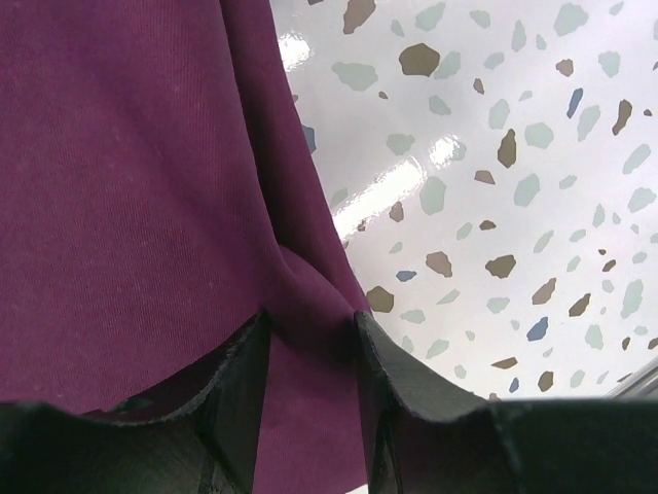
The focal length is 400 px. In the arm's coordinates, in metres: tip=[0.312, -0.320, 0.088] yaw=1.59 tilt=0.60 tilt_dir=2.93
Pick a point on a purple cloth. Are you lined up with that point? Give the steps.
Purple cloth: at (166, 215)
Going straight down, the gripper lands at: (312, 313)
Error right in the image ≈ -0.054 m
Error up in the image ≈ 0.034 m
Image right, in the arm's axes = (cos(yaw), sin(yaw)) = (cos(1.59), sin(1.59)) = (-0.019, 1.000)
Image up, in the arm's axes = (-sin(yaw), cos(yaw)) = (-1.000, -0.019)
Move = error right * image right + error up * image up = -0.054 * (-0.019, 1.000) + 0.034 * (-1.000, -0.019) = (-0.033, -0.055) m
Goal = tip + move = (0.312, -0.320) + (-0.033, -0.055) = (0.279, -0.375) m
Length of the move = sqrt((-0.033)^2 + (-0.055)^2) = 0.064 m
Lined up (within 0.02 m)? 0.064 >= 0.02, so no
